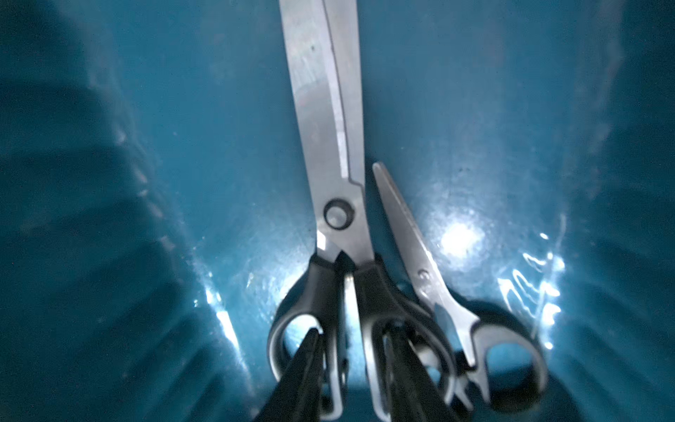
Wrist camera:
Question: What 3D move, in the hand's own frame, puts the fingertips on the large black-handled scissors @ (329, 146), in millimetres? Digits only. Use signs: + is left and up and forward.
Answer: [+4, +72, +6]

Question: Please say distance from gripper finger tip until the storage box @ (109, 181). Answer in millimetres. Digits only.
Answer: 95

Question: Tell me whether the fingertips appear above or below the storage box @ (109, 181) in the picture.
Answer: below

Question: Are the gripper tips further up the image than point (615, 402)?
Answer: yes

